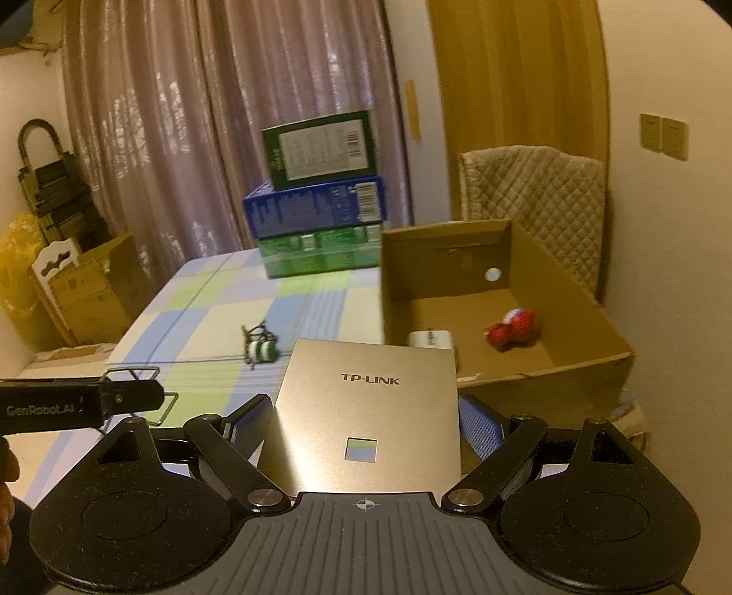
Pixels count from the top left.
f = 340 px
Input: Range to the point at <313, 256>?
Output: roughly 69 centimeters
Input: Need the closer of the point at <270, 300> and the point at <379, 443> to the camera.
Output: the point at <379, 443>
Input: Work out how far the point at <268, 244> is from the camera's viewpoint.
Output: roughly 68 centimeters
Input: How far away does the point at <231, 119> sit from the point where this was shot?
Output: roughly 133 centimeters
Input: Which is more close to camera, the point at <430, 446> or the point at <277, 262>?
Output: the point at <430, 446>
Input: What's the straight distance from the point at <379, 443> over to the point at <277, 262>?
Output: roughly 63 centimeters
